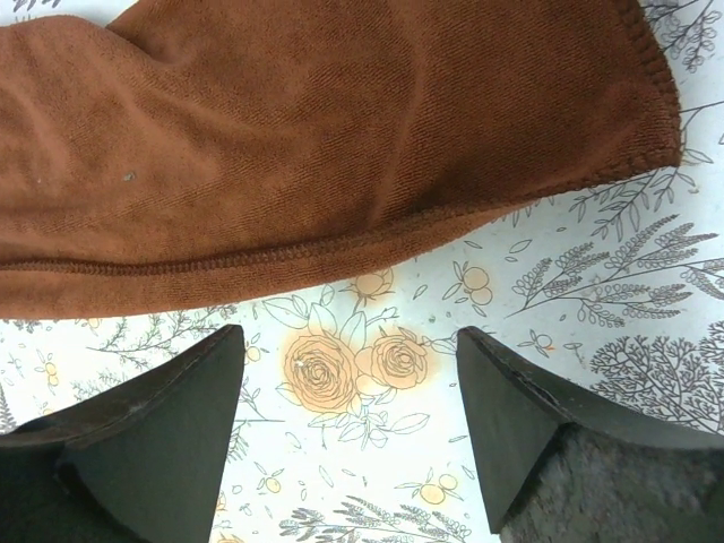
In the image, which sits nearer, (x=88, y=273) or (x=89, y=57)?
(x=89, y=57)

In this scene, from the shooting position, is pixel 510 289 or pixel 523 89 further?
pixel 510 289

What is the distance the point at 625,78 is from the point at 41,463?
0.601ft

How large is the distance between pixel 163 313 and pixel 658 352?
0.773 feet

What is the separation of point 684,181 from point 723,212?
1.6cm

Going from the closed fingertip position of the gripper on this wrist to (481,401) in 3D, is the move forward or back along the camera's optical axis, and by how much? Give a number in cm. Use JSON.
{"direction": "back", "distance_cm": 2.7}

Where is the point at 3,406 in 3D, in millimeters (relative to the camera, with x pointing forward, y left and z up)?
(338, 254, -96)

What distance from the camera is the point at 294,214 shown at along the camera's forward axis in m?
0.22

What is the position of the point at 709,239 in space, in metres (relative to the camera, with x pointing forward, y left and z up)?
(0.171, -0.121, 0.011)

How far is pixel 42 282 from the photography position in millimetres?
286

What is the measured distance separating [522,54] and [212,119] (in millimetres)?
128

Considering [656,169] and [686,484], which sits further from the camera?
[656,169]

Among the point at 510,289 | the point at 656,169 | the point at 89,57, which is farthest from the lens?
the point at 89,57

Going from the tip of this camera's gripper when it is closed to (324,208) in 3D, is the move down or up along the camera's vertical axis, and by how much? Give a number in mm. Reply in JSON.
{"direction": "up", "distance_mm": 47}

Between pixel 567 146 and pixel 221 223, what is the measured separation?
15.4 centimetres

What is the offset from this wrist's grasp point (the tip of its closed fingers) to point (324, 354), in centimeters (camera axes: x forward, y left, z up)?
(8.7, 1.4, -2.1)

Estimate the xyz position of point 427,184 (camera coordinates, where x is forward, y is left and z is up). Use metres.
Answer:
(0.194, -0.025, 0.034)

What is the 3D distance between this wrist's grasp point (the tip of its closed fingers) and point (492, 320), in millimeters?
80

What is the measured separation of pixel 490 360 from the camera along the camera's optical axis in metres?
0.11

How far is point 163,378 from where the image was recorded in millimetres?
100

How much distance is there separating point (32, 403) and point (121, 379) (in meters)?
0.09

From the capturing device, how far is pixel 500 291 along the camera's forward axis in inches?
7.90

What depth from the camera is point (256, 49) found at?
0.20 m

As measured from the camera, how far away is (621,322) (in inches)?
7.36

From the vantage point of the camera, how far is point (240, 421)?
26.3 cm

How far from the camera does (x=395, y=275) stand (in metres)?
0.21

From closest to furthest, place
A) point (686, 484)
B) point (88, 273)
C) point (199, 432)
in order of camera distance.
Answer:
point (686, 484), point (199, 432), point (88, 273)
